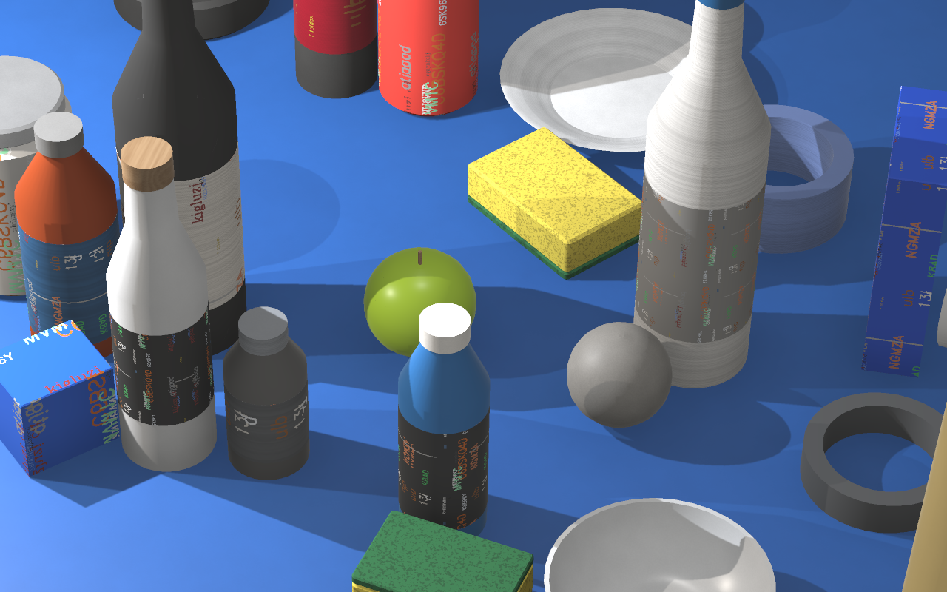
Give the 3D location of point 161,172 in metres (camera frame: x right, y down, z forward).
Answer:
(-0.180, -0.071, 1.645)

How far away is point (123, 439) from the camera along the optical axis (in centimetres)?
178.6

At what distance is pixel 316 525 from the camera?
174.9 centimetres

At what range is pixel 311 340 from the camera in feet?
6.150

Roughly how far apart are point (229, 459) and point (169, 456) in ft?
0.130

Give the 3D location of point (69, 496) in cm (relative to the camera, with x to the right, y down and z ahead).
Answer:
(-25.0, 12.4, 176.5)

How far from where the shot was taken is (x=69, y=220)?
1775mm

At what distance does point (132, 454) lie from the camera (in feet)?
5.852

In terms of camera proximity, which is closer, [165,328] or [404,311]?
[165,328]

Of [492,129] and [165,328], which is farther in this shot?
[492,129]

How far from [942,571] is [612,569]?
38.5cm

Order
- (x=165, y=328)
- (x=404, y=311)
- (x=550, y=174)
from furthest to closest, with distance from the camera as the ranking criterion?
(x=550, y=174)
(x=404, y=311)
(x=165, y=328)

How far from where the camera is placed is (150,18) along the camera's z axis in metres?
1.709

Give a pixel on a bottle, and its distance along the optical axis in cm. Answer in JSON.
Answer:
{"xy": [266, 397], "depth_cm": 173.1}

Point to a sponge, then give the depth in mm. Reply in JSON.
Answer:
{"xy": [555, 203], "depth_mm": 1929}

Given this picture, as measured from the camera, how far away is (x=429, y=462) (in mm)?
1689

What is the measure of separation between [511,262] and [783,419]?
228 millimetres

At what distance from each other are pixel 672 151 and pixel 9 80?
44.0 centimetres

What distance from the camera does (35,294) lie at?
5.987 ft
